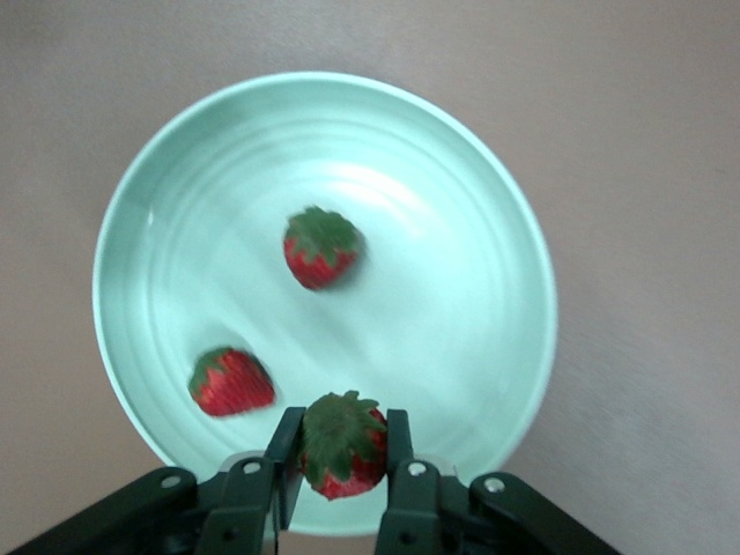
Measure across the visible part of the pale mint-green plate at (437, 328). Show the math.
True span ≈ 19.5 cm
Opposite edges: (94, 274), (553, 278)
Span in pixels = √((553 - 94)² + (278 - 274)²) = 459 px
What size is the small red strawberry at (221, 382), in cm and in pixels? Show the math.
True span ≈ 3.4 cm
Opposite edges: (190, 391), (265, 371)
Span in pixels = √((265 - 190)² + (391 - 371)²) = 78 px
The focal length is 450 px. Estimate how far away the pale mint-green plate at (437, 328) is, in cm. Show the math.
Depth = focal length × true span / span in pixels = 450 × 19.5 / 459 = 19.1 cm
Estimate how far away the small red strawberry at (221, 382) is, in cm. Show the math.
Depth = focal length × true span / span in pixels = 450 × 3.4 / 78 = 19.6 cm
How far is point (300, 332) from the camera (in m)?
0.21
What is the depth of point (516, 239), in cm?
18.1
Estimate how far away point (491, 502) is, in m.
0.10
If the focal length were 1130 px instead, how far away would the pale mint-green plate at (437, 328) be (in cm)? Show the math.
Depth = focal length × true span / span in pixels = 1130 × 19.5 / 459 = 48.0 cm
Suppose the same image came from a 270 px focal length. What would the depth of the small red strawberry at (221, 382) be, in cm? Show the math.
Depth = focal length × true span / span in pixels = 270 × 3.4 / 78 = 11.8 cm
